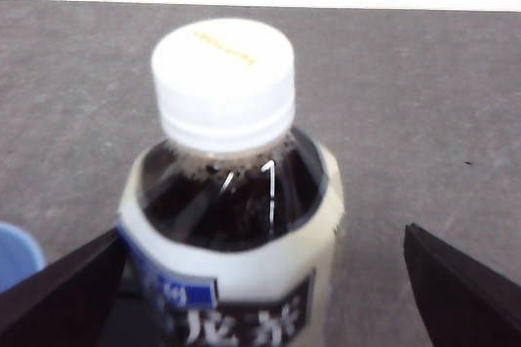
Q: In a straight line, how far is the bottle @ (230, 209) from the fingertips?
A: I estimate 1.1 in.
